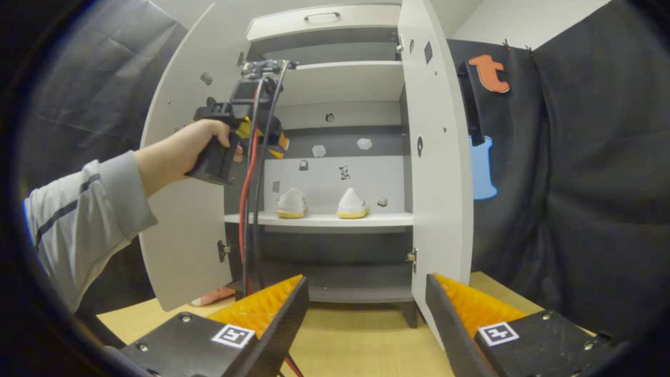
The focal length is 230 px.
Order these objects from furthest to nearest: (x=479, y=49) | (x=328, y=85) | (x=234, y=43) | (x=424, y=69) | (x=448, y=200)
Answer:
(x=479, y=49) > (x=328, y=85) > (x=234, y=43) > (x=424, y=69) > (x=448, y=200)

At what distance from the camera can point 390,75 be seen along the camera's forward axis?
0.589 metres

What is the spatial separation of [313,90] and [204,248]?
62.2 cm

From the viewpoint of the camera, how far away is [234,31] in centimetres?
46.8

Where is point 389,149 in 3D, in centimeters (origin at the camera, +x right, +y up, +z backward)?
(18.3, 15.2, -74.9)

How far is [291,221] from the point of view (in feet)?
1.609

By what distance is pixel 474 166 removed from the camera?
796 mm

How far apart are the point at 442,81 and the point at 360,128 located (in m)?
0.531

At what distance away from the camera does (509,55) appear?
2.573 feet

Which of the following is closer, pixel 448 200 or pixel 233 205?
pixel 448 200

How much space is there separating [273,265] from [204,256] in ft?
0.908

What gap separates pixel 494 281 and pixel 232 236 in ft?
2.720

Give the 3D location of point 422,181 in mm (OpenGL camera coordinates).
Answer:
(156, 14, -387)

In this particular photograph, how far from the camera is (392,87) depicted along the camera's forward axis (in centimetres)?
66.0

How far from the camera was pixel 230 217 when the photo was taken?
52.7cm

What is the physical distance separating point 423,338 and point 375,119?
2.520 ft

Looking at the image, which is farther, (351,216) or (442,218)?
(351,216)

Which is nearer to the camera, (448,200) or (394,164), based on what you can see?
(448,200)

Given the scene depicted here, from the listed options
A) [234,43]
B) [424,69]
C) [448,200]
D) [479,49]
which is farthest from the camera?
[479,49]

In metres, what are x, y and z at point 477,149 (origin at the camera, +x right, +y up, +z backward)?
(0.581, 0.184, -0.796)

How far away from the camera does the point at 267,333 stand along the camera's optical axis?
8.2 cm

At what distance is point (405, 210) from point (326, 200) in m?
0.268

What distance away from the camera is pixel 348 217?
1.640ft
